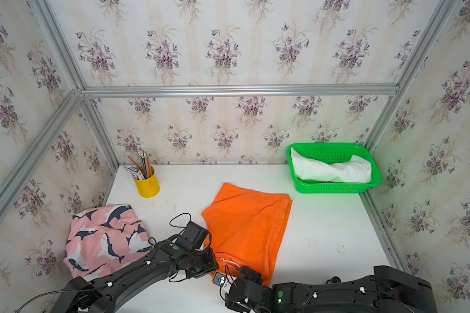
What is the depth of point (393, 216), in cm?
105.4
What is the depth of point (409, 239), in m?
0.96
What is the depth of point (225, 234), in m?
0.99
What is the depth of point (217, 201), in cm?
107.7
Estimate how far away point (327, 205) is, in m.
1.08
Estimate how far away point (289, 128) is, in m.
1.14
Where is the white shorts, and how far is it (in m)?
(355, 168), 1.097 m
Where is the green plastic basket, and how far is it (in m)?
(330, 154), 1.228 m
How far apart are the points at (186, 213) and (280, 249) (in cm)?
40.9
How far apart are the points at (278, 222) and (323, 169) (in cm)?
33.1
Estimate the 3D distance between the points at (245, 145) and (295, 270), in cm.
59.6
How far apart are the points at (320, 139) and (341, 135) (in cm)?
9.4
